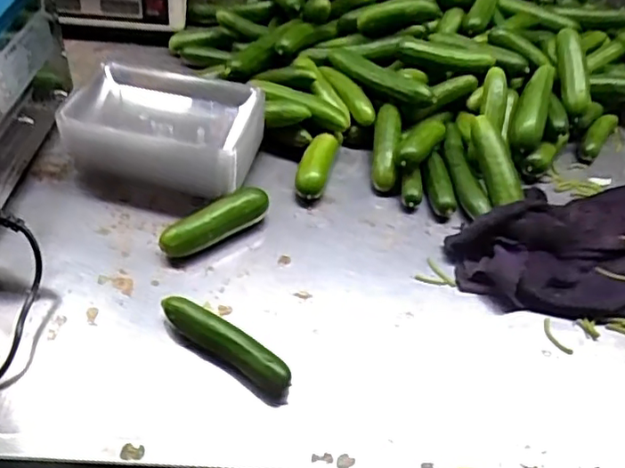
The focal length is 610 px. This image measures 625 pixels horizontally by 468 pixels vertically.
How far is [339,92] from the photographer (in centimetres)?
76.1

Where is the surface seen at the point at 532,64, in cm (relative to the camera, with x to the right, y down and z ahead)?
(28.1, -21.6, 78.2)

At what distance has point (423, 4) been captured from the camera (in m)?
0.82

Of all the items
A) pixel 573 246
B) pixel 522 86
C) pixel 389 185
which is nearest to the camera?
pixel 573 246

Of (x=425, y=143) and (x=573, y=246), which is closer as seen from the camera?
(x=573, y=246)

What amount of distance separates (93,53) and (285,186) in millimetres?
426

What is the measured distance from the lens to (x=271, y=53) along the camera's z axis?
809mm

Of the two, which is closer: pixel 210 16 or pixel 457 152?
pixel 457 152

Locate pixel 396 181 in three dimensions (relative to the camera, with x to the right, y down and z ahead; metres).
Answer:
(0.096, -0.061, 0.698)

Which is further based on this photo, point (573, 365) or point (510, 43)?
point (510, 43)

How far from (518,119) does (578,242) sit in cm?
18.2

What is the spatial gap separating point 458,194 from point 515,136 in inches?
4.68

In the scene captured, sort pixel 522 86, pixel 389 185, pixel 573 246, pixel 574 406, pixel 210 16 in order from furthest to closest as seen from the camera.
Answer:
pixel 210 16, pixel 522 86, pixel 389 185, pixel 573 246, pixel 574 406

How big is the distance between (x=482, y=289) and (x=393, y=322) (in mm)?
95

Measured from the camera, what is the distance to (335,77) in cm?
77.8

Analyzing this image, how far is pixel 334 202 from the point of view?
69.0cm

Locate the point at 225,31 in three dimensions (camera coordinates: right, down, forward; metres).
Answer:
(-0.125, -0.292, 0.886)

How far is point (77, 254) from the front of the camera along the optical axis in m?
0.61

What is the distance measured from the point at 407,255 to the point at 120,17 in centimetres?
55.4

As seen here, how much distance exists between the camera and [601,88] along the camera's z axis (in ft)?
2.68

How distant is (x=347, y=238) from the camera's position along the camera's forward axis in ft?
2.17

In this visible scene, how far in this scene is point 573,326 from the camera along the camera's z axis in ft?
1.95

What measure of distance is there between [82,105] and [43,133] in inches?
3.34
